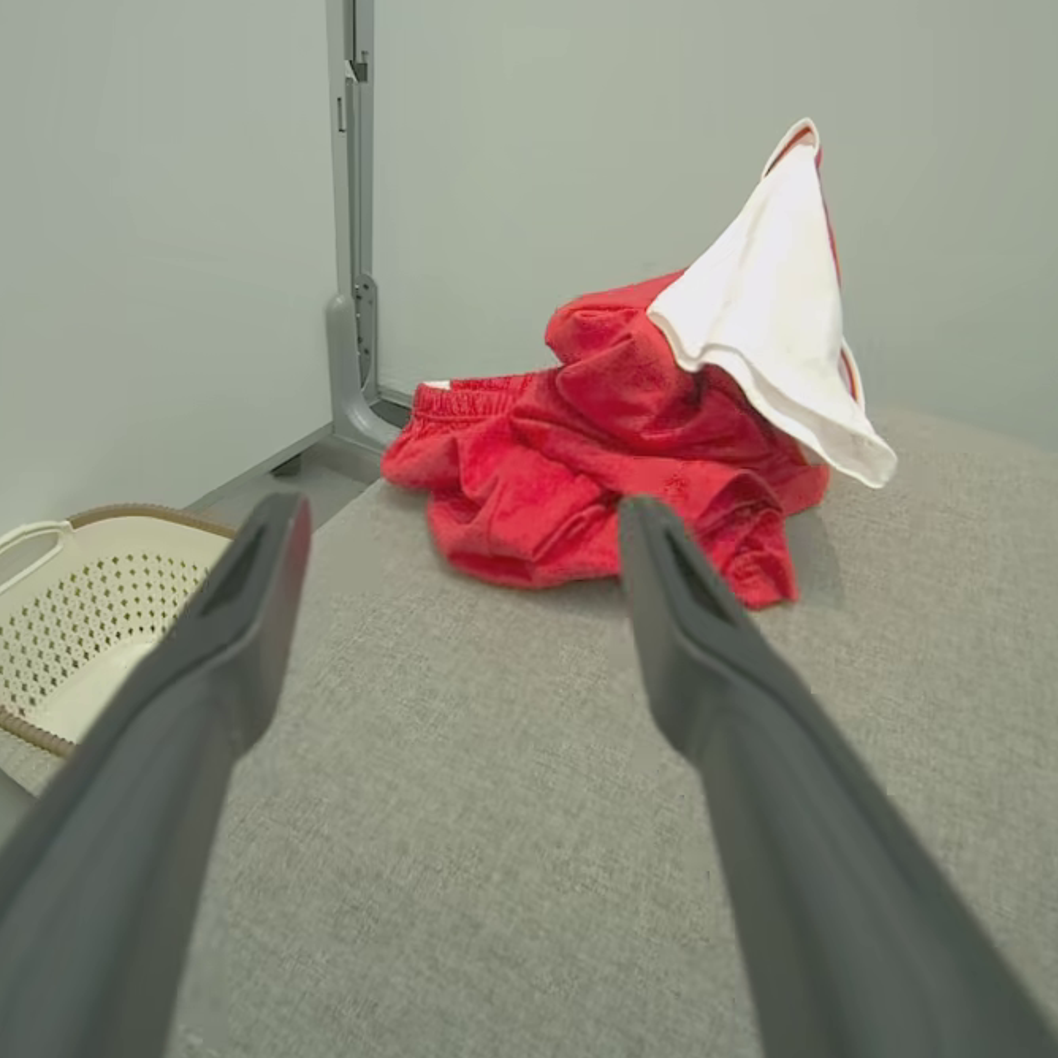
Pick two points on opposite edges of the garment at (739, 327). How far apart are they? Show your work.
Actual size ≈ 7.1 cm
Edge pixels: (669, 345), (840, 303)
Size in the image = √((840 − 669)² + (345 − 303)²) = 176 px
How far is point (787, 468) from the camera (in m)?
0.315
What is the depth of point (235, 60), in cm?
69.6
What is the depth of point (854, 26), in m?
0.641
